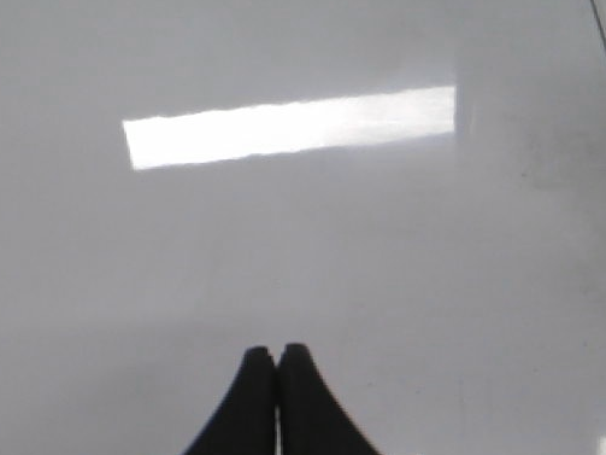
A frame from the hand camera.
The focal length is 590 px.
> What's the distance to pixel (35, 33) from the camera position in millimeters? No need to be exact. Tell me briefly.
226 mm.
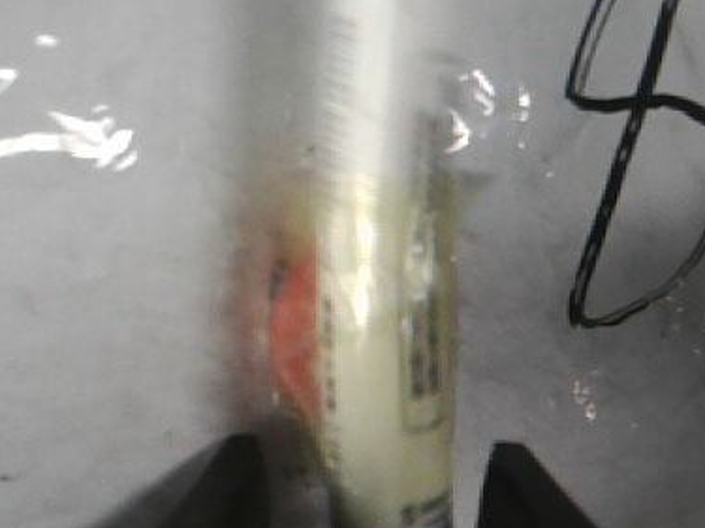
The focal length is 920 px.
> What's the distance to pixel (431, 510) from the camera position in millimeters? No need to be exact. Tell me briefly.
96 mm.
